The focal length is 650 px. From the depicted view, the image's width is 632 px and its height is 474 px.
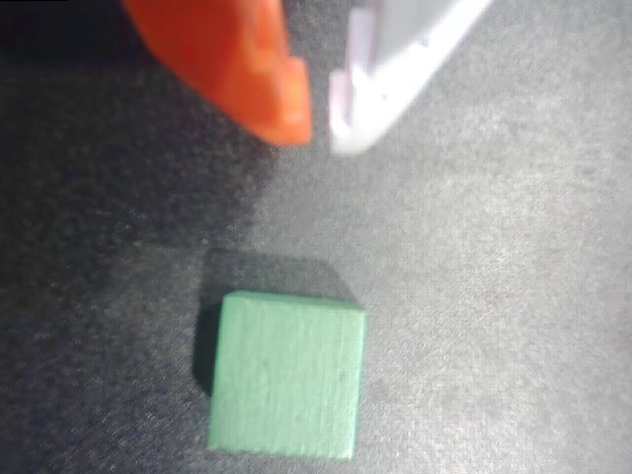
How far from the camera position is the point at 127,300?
0.128m

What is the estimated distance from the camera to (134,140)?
5.07 inches

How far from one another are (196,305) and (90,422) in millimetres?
32

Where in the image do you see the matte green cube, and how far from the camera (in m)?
(286, 373), 0.115 m

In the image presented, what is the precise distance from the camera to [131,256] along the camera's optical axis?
12.9 cm

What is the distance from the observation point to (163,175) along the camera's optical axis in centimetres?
12.9

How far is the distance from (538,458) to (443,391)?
0.026 metres

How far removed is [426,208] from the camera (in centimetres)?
13.3

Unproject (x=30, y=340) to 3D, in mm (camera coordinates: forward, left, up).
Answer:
(126, 62, -21)

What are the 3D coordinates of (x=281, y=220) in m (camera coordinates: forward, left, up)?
(0.131, 0.011, 0.003)

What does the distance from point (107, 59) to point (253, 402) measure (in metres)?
0.075

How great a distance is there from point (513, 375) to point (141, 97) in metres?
0.096

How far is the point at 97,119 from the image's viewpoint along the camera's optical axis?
128 millimetres

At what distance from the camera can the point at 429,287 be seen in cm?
13.3

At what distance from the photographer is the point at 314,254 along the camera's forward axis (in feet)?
0.432
